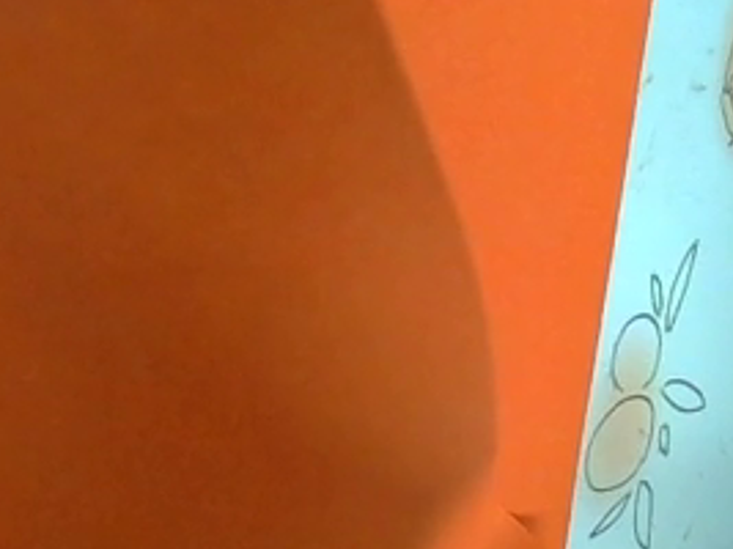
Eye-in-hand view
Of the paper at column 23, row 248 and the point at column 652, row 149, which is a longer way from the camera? The point at column 652, row 149.
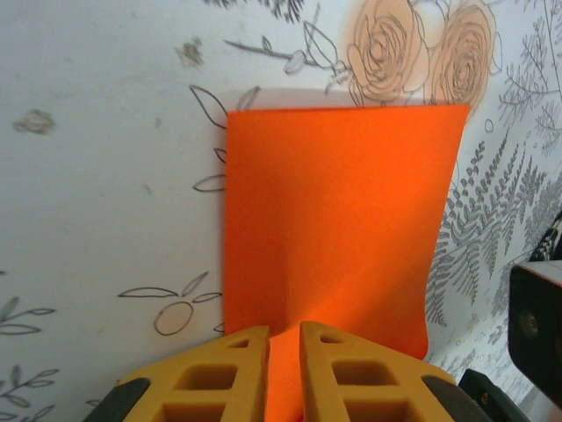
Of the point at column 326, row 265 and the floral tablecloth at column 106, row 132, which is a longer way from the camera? The point at column 326, row 265.
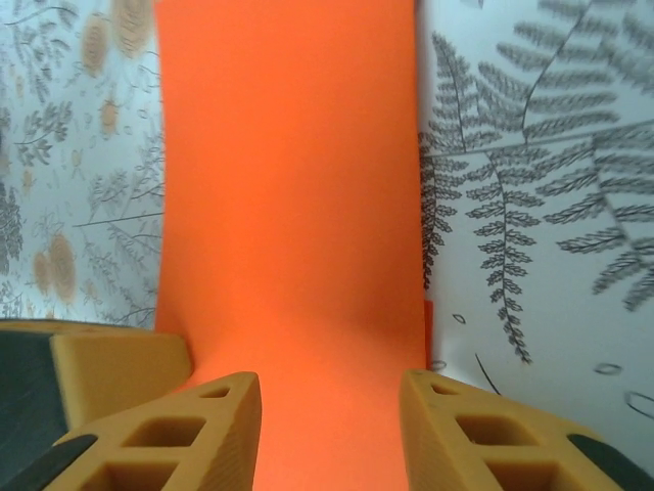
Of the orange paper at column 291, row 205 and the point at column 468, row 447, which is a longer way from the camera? The orange paper at column 291, row 205.
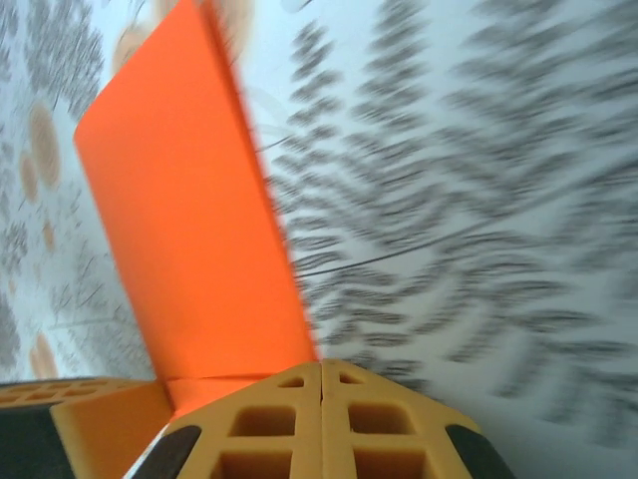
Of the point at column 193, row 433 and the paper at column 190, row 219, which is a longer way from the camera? The paper at column 190, row 219.
